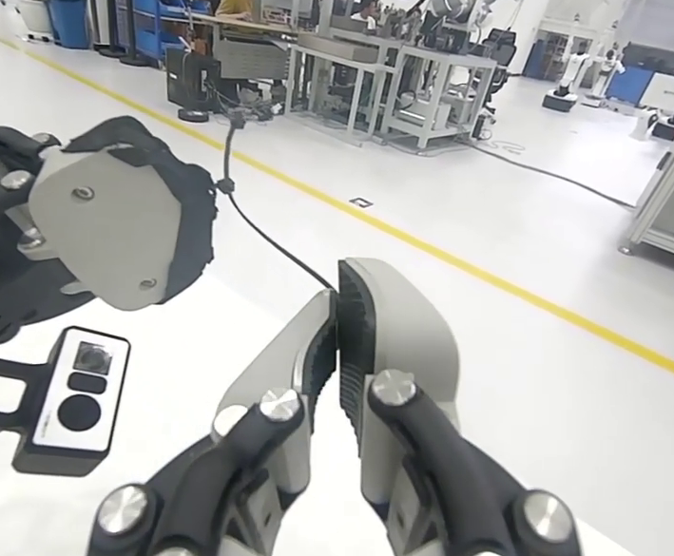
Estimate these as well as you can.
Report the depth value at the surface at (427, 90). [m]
approximately 3.92 meters
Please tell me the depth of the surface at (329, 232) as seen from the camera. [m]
approximately 2.26 meters
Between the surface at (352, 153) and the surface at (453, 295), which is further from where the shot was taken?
the surface at (352, 153)
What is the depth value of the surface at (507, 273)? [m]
approximately 2.24 meters
